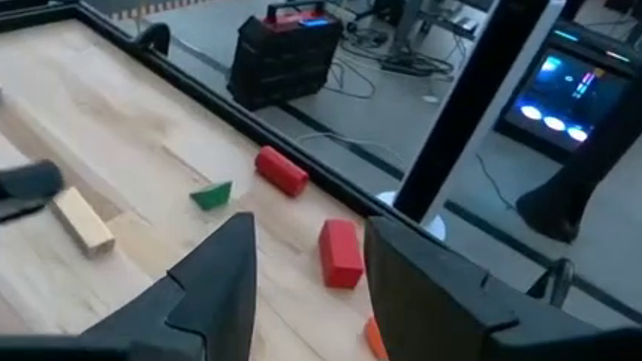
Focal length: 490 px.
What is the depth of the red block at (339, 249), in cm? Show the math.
Actual span ≈ 6.6 cm
Opposite edges: (336, 220), (345, 288)
Apparent span = √((345 − 336)² + (288 − 220)²) = 69 px
Distance from the camera = focal length × actual span ÷ apparent span = 490 × 6.6 ÷ 69 = 46.9 cm
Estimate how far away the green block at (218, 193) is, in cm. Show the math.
Actual span ≈ 3.8 cm
Opposite edges: (196, 203), (231, 189)
Apparent span = √((231 − 196)² + (203 − 189)²) = 38 px
Distance from the camera = focal length × actual span ÷ apparent span = 490 × 3.8 ÷ 38 = 49.0 cm
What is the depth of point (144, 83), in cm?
65.6
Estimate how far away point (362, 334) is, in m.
0.426
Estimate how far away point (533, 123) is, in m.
2.386
